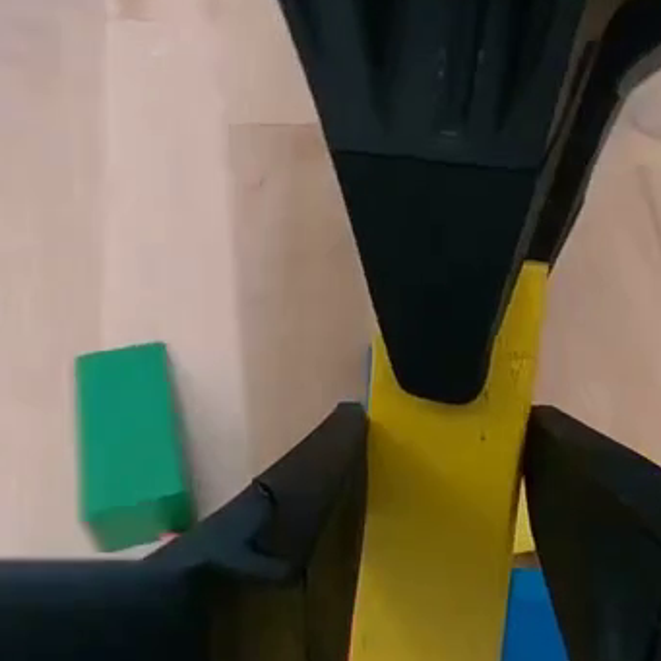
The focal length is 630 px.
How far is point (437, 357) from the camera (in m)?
0.087
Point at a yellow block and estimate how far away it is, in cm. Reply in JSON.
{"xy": [442, 446], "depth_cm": 9.4}
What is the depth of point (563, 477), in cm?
8.6
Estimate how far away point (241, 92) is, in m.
0.260
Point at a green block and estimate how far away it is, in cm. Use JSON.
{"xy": [136, 493], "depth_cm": 17.9}
